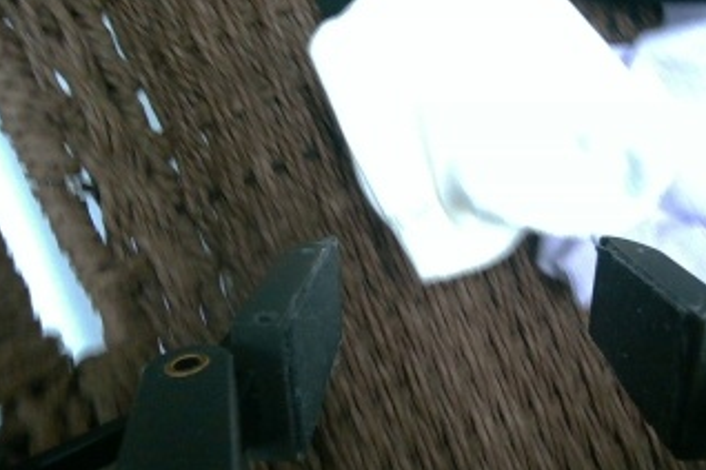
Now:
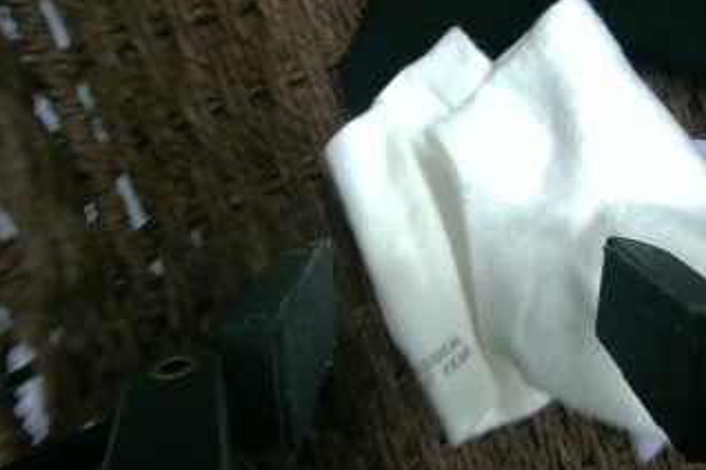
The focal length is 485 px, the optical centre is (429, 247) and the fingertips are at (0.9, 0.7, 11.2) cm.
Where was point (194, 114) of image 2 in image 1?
[201, 37]
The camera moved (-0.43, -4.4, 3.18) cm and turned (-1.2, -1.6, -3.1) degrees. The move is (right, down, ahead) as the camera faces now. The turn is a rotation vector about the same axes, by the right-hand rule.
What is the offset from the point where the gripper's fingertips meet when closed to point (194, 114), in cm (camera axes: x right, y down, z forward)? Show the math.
In image 1: (201, 37)
Lens distortion: small
With the camera's turn undone = (201, 37) rotated by (1.2, 1.6, 3.1) degrees = (227, 16)
Disparity in y = 16 - 114 = -98 px
Pixels from centre = 16 - 247 = -231 px
Depth = (focal length · move down - pixels from centre · move ahead) / disparity = (485 · (-4.4) - (-231) · 3.18) / (-98) = (-2134 - (-734.58)) / (-98) = -1399.42 / (-98) = 14.3 cm
Right of the camera = (x - centre x) · depth / focal length = (194 - 429) · 14.3 / 485 = -6.9 cm
Down from the camera = (y - centre y) · depth / focal length = (114 - 247) · 14.3 / 485 = -3.9 cm
From the fingertips = (right, down, depth) - fingertips = (-6.9, -3.9, 14.3) - (0.9, 0.7, 11.2) = (-7.8, -4.6, 3.1) cm
Between the fingers? no
